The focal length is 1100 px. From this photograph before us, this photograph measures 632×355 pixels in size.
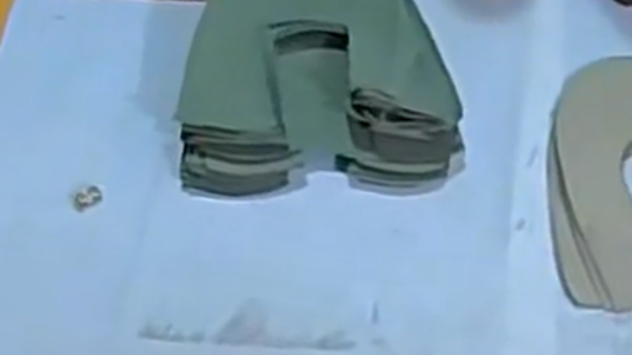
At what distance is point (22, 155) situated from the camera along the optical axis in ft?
2.294

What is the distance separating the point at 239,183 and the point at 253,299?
0.076 m

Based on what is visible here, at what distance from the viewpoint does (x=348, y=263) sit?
66.0cm

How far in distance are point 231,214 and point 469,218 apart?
14.7 centimetres

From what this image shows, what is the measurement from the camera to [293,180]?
0.691 meters

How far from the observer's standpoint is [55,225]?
671 millimetres

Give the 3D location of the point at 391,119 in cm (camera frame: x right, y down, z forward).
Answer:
(4.6, -3.5, 66.8)

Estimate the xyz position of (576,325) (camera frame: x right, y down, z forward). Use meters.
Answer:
(0.152, 0.086, 0.645)

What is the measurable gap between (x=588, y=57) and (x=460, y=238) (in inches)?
6.82

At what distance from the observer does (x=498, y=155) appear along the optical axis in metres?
0.702

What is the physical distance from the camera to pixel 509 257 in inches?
26.14

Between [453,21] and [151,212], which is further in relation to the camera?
[453,21]

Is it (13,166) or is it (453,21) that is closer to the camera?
(13,166)

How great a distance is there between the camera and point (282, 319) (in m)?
0.643

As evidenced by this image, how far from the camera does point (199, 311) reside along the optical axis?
25.31 inches

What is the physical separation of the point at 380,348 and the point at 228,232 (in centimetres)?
11.7

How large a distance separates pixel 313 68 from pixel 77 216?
177 mm

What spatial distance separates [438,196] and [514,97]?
0.097m

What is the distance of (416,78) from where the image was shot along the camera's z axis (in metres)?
0.692

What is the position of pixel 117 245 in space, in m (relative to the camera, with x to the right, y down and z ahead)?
(-0.119, 0.040, 0.664)
